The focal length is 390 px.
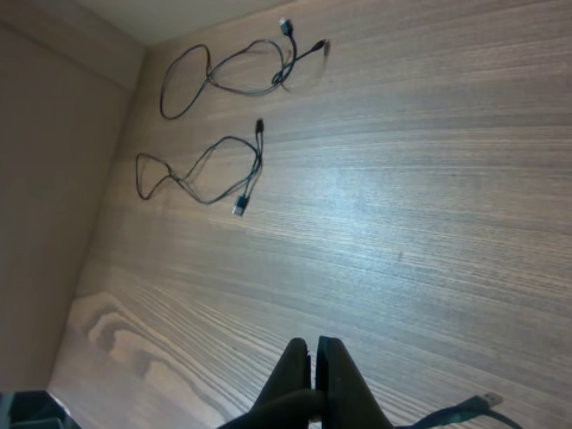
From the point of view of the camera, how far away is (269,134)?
0.585 metres

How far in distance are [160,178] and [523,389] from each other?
66.0 cm

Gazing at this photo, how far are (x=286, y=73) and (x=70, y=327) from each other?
69.1 centimetres

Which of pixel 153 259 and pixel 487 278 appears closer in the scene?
pixel 487 278

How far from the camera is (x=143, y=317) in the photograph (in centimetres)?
68.7

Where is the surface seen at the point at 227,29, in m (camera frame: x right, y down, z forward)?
(-0.109, -0.346, 0.728)

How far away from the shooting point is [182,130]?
743 mm

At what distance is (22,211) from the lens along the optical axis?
79.3cm

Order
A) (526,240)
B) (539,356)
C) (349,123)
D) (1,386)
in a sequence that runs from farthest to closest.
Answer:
(1,386) > (349,123) > (526,240) > (539,356)

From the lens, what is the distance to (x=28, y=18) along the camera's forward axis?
0.761m

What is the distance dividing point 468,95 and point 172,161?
53.5cm

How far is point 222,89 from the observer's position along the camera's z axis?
2.273 ft

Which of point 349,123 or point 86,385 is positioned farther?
point 86,385

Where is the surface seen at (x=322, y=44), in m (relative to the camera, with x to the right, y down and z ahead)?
(0.053, -0.247, 0.557)

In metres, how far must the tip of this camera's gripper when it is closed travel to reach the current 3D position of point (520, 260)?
0.313

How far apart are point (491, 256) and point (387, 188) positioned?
0.135m

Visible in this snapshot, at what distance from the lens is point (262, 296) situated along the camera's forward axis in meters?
0.521

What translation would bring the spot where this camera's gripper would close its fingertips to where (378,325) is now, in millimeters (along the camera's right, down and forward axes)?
(91, 84, 312)

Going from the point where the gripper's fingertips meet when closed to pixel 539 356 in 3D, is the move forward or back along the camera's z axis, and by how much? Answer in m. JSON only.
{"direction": "forward", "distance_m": 0.212}

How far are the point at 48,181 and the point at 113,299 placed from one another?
280mm

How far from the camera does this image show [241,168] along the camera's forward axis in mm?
610

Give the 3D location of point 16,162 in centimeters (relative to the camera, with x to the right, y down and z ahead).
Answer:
(-51.4, -9.9, 77.6)

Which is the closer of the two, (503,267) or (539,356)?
(539,356)

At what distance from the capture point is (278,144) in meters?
0.568

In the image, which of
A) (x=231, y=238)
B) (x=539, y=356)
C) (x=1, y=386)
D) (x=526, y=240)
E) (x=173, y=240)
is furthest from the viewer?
(x=1, y=386)

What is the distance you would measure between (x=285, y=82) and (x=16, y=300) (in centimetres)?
68.3

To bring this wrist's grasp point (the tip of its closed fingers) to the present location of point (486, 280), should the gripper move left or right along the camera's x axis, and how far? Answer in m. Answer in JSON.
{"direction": "right", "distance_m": 0.180}
